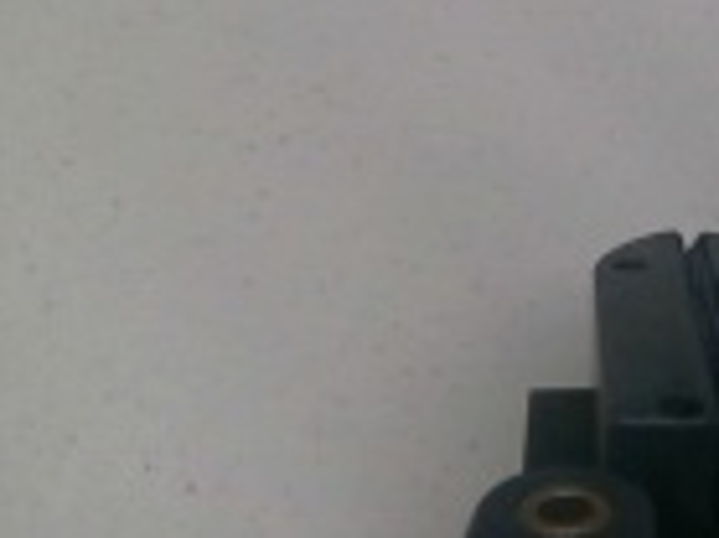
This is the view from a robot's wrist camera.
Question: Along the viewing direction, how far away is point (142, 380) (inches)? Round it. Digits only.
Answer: 5

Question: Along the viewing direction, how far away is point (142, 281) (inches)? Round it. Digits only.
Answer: 5

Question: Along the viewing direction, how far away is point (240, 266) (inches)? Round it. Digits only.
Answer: 5

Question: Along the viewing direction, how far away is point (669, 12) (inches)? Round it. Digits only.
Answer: 5

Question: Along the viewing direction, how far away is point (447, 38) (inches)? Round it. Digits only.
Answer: 5

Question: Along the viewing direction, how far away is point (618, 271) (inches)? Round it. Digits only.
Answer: 4

